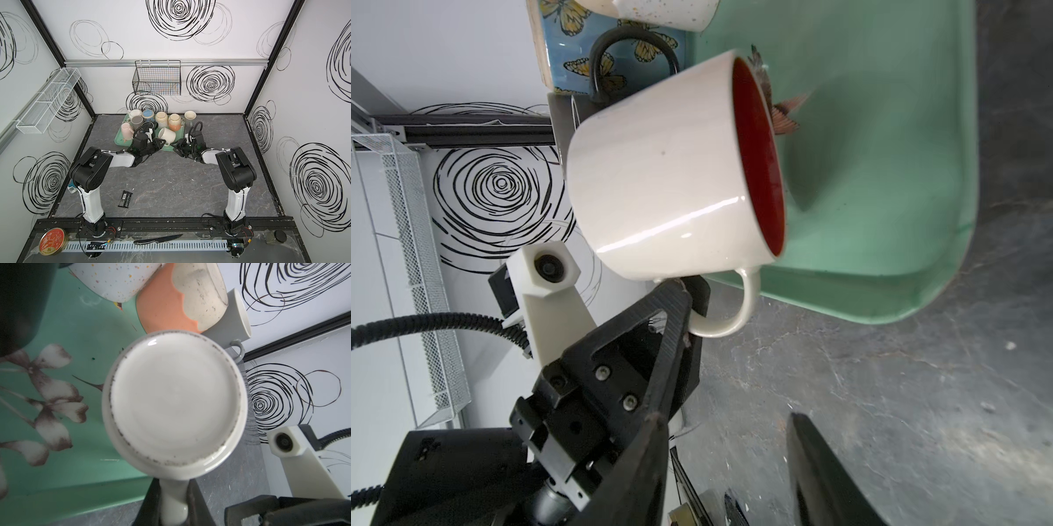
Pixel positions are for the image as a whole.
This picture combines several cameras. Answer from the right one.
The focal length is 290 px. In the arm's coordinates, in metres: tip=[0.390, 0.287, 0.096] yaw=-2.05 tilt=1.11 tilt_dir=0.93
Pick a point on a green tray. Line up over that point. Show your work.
Green tray: at (884, 182)
Where the gripper would land: (898, 356)
Error right in the image ≈ -0.014 m
Error up in the image ≈ 0.069 m
Image right, in the arm's axes = (cos(yaw), sin(yaw)) = (cos(-2.05), sin(-2.05)) = (-0.461, -0.887)
Image up, in the arm's axes = (-sin(yaw), cos(yaw)) = (0.887, -0.461)
Move = error right * image right + error up * image up = -0.014 * (-0.461, -0.887) + 0.069 * (0.887, -0.461) = (0.068, -0.019) m
Target = tip + move = (0.390, 0.287) + (0.068, -0.019) = (0.458, 0.268) m
Distance to move = sqrt(0.068^2 + (-0.019)^2) = 0.071 m
Lined up before moving (within 0.02 m)? 0.071 >= 0.02, so no
